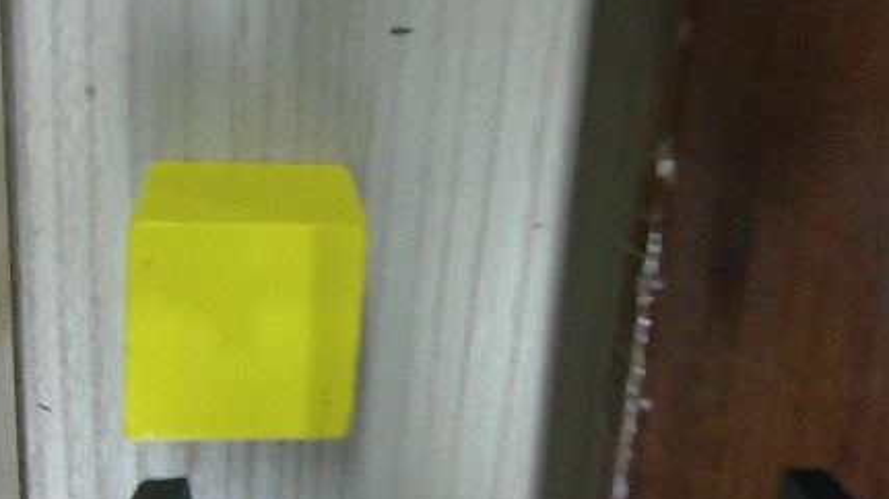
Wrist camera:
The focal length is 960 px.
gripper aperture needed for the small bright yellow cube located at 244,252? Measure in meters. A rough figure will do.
I'd estimate 0.05 m.
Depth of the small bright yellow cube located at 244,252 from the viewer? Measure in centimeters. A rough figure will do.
I'd say 20 cm.
